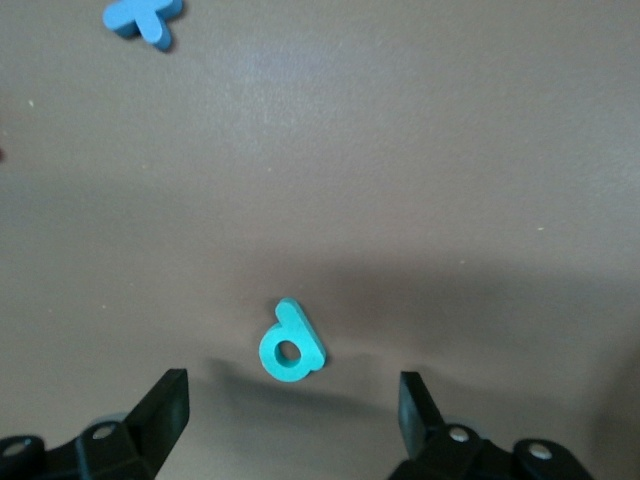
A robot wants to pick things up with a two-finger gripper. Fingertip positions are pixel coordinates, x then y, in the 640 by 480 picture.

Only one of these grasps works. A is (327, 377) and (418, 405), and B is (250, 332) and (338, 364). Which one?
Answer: B

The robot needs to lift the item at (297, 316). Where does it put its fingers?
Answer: [[241, 362], [335, 313]]

